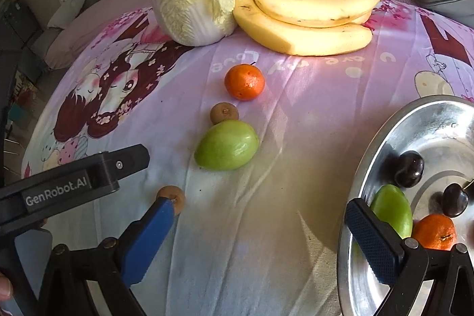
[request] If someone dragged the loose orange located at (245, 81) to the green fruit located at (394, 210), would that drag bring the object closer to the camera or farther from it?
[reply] closer
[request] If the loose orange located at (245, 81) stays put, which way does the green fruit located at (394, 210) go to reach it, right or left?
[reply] left
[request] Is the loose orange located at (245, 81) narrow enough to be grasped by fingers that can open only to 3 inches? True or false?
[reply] true
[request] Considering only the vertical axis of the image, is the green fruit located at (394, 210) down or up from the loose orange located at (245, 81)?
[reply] down
